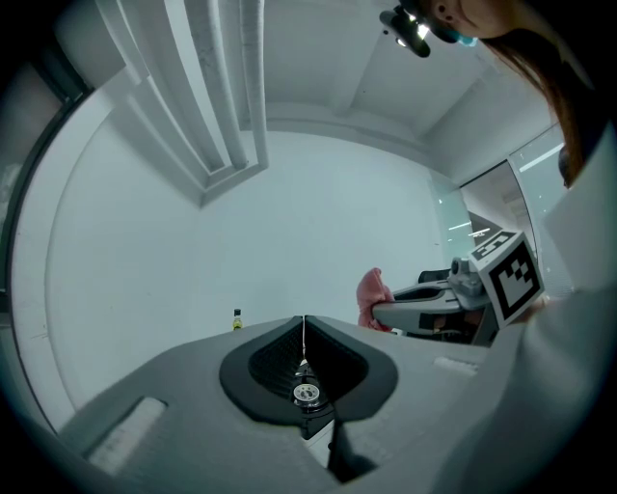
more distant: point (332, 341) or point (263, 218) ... Point (263, 218)
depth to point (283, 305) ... 39.5 inches
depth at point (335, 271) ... 43.5 inches
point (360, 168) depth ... 53.2 inches
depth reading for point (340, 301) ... 42.0 inches
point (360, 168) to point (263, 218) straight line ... 42.9 inches
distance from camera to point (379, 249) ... 47.2 inches
